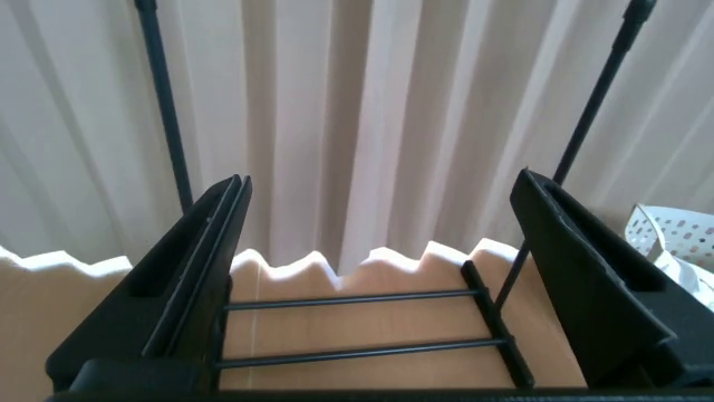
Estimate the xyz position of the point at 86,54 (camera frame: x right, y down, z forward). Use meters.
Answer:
(-0.534, -0.287, 0.721)

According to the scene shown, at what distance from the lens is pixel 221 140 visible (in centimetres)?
87.9

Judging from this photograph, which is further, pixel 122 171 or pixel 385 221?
pixel 385 221

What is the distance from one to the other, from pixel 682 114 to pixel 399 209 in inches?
32.21

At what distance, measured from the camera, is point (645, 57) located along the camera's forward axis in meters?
0.911

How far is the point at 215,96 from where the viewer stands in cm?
81.6

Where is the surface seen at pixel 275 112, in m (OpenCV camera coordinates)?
(-0.183, -0.197, 0.830)

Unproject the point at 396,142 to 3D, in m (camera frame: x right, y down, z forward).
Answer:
(0.105, -0.149, 0.959)

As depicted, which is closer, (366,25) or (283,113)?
(366,25)

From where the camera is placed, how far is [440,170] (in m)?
1.004

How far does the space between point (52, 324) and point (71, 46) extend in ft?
2.278

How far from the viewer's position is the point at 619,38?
60.0 centimetres

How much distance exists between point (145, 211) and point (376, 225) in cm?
63.5

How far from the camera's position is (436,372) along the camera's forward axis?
0.912 metres

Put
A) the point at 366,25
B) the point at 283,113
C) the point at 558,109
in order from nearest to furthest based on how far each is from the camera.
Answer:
the point at 366,25 < the point at 283,113 < the point at 558,109

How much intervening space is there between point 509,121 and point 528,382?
0.642 meters

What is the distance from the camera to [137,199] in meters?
0.936

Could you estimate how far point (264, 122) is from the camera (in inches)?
33.49

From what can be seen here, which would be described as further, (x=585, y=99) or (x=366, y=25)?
(x=585, y=99)

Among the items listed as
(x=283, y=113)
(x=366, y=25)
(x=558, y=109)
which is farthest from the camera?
(x=558, y=109)

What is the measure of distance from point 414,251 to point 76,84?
3.119ft

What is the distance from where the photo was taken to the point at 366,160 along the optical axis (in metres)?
0.882

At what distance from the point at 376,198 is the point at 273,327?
17.42 inches
